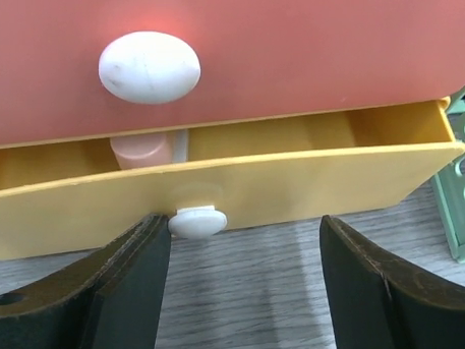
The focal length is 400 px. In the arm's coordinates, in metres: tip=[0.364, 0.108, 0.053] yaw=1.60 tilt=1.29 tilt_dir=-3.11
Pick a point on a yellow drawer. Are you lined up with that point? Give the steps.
Yellow drawer: pixel (12, 202)
Going straight down, the gripper lands at: (246, 251)
Offset right in the picture ≈ -0.067 m
Offset up in the picture ≈ -0.003 m
Picture right, in the arm's axes = (cos(yaw), sin(yaw)) = (cos(1.60), sin(1.60)) = (-0.029, 1.000)
Picture up, in the arm's axes = (-sin(yaw), cos(yaw)) = (-1.000, -0.029)
Move = offset right · picture right + offset up · picture up = -0.067 · (-0.029, 1.000) + (-0.003) · (-1.000, -0.029) = (0.005, -0.067) m
Target = tip + move = (0.364, 0.108) + (0.005, -0.067) = (0.369, 0.041) m
Distance to move = √(0.005² + (-0.067)²) = 0.067 m
Lined up (within 0.02 m)? 0.067 ≥ 0.02, so no
